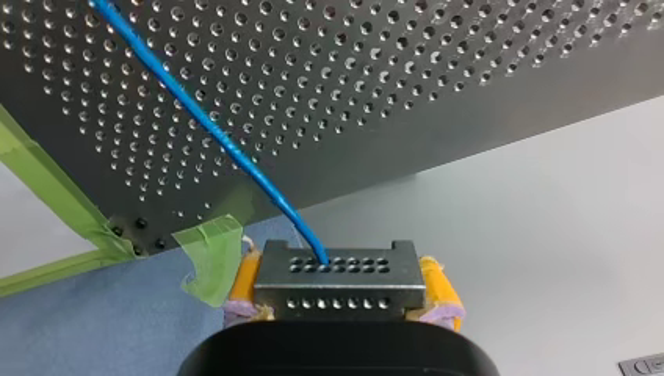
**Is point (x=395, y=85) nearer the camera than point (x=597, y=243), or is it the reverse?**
point (x=395, y=85)

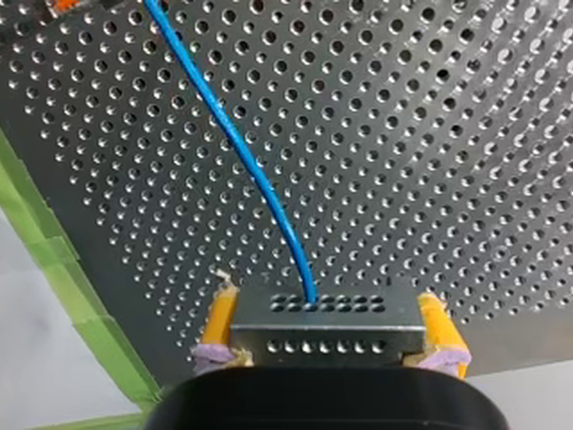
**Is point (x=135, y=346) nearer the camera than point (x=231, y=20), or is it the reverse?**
point (x=231, y=20)

